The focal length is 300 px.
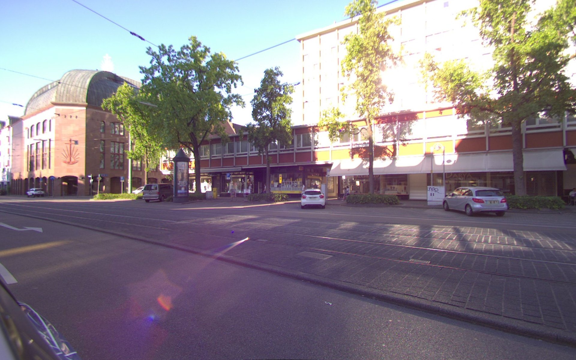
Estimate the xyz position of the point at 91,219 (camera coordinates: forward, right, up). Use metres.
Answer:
(13.34, -8.56, -1.77)

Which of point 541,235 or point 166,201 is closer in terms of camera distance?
point 541,235

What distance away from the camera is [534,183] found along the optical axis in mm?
26533

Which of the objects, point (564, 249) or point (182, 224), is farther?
point (182, 224)

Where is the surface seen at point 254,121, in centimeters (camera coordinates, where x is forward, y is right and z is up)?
(2859, -273, 532)

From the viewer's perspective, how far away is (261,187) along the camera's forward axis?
42.4m

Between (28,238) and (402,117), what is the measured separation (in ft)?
87.7

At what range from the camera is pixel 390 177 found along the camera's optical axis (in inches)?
1276

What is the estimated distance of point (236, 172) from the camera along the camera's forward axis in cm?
3852

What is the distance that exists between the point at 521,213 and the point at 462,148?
8.46m

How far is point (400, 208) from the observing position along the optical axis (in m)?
21.7

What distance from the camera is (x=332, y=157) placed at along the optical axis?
3105 centimetres

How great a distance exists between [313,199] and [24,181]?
71.4 meters

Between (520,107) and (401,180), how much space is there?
64.4ft

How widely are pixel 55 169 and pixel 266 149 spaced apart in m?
44.7

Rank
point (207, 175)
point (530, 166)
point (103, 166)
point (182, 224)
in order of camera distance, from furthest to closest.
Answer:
1. point (103, 166)
2. point (207, 175)
3. point (530, 166)
4. point (182, 224)

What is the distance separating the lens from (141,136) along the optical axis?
41.1 m

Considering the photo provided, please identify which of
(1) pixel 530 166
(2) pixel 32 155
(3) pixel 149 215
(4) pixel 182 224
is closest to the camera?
(4) pixel 182 224

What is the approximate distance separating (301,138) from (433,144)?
13369 millimetres

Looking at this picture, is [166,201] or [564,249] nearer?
[564,249]

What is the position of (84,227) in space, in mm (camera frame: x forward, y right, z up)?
(10604, -7061, -1659)

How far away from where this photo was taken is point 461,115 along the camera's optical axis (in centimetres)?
2447

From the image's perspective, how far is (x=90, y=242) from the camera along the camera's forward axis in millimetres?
7929
